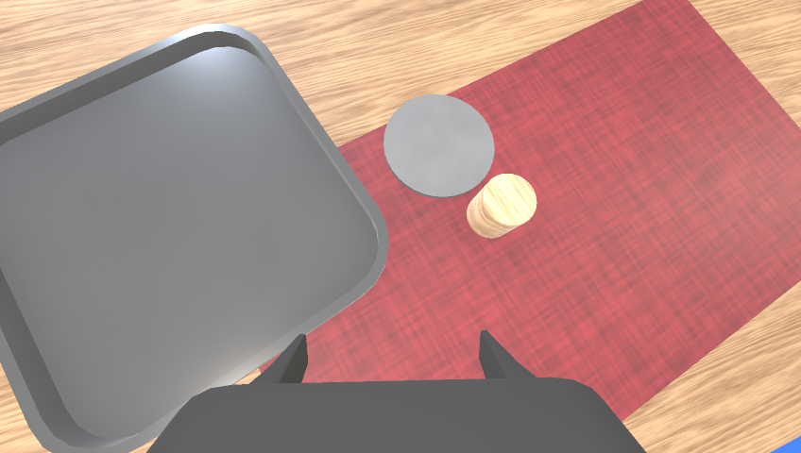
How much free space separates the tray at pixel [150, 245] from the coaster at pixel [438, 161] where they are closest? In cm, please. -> 3
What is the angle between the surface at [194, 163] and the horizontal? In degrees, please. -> 0
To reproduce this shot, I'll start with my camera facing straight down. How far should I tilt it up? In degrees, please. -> 14
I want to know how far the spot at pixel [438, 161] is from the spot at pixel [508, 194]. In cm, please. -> 6
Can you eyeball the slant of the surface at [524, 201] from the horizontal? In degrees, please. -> 0
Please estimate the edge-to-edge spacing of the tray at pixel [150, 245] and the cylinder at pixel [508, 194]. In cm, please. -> 6
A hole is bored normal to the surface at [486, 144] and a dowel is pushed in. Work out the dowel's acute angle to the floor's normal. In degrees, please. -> 0
